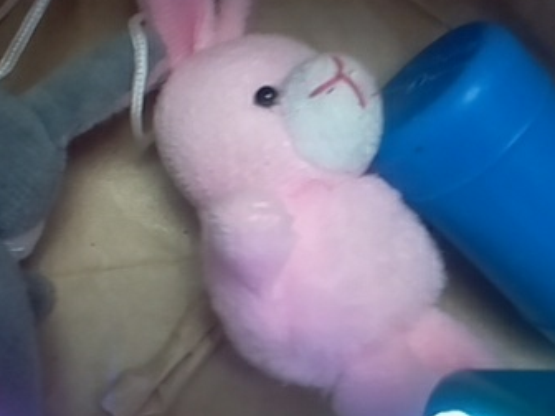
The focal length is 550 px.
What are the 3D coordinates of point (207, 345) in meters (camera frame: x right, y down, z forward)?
(-0.016, 0.031, 0.122)

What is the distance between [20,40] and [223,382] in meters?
0.09

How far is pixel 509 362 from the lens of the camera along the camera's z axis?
13.3cm

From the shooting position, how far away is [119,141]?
0.12 metres

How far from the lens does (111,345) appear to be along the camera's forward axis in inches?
4.60

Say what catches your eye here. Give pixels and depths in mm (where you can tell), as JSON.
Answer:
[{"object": "smooth blue bottle", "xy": [545, 212]}, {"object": "pink bunny", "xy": [298, 228], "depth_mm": 99}]

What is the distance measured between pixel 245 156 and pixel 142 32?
0.03 m

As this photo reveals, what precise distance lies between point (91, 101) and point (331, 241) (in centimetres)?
5.2

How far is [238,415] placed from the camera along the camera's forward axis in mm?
124

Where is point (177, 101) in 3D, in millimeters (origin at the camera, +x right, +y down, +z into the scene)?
(-19, -20, 103)

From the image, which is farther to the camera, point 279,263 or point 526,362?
point 526,362

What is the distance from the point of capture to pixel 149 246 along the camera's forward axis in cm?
12.1

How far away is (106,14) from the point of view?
11.9 cm

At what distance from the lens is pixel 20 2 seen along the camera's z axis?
114 millimetres

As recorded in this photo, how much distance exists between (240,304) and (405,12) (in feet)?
0.28

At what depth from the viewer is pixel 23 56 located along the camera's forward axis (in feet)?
0.37
